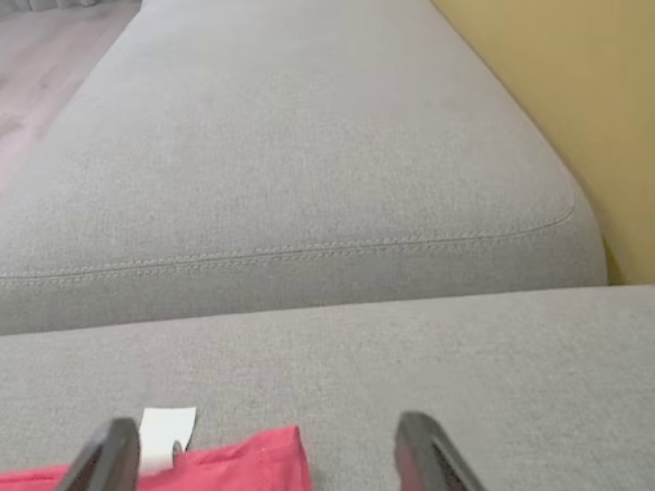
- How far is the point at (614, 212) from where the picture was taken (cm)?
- The camera is separated from the point at (614, 212) by 59 centimeters.
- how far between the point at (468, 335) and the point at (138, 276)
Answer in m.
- The real-world distance between the point at (468, 335) and the point at (138, 276) is approximately 0.27 meters.
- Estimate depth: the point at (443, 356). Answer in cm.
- The point at (443, 356) appears at a camera distance of 33 centimeters.
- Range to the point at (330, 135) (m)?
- The point at (330, 135) lies at roughly 0.61 meters from the camera.
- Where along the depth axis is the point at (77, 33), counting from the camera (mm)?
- The point at (77, 33) appears at a camera distance of 2845 millimeters.
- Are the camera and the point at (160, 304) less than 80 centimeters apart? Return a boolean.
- True
